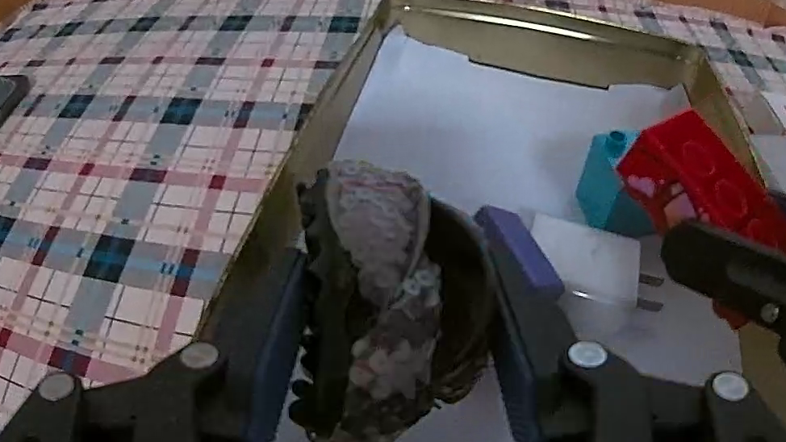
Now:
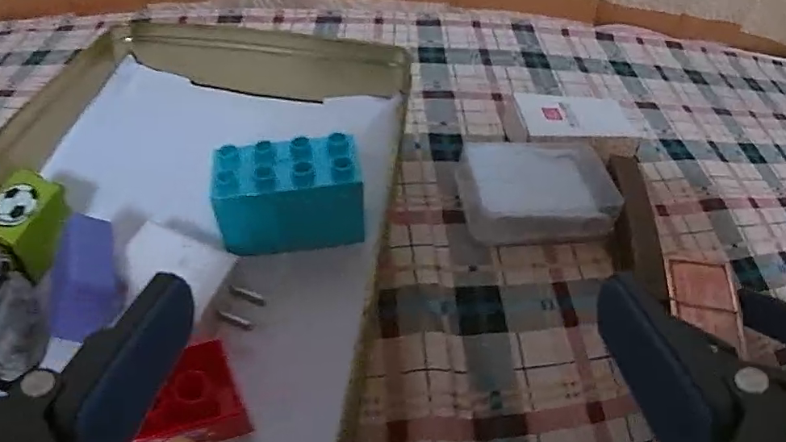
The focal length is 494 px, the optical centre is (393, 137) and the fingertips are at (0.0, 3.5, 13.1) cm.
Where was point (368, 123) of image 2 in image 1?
[659, 112]
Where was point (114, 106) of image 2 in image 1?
[394, 82]
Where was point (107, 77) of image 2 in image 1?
[377, 49]
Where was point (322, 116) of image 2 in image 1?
[610, 102]
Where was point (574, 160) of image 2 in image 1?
out of view
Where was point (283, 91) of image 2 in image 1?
[568, 75]
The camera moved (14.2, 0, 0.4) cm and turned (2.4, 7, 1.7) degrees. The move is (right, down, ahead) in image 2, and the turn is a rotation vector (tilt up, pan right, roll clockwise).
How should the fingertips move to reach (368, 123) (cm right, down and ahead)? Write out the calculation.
Match in image 1: (659, 112)
Lens distortion: too large to triangulate
Depth by eye ≈ 28.3 cm
Right of the camera = (x - centre x) * depth / focal length = (368 - 393) * 28.3 / 494 = -1.4 cm
Down from the camera = (y - centre y) * depth / focal length = (123 - 137) * 28.3 / 494 = -0.8 cm
From the fingertips = (right, down, depth) - fingertips = (-1.4, -0.8, 28.3) - (0.0, 3.5, 13.1) = (-1.4, -4.3, 15.2) cm
Between the fingers? no
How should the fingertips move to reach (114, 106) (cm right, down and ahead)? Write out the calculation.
Match in image 1: (394, 82)
Lens distortion: too large to triangulate
Depth by eye ≈ 27.2 cm
Right of the camera ≈ -17.3 cm
Down from the camera ≈ -1.9 cm
From the fingertips = (right, down, depth) - fingertips = (-17.3, -1.9, 27.2) - (0.0, 3.5, 13.1) = (-17.3, -5.4, 14.1) cm
Between the fingers? no
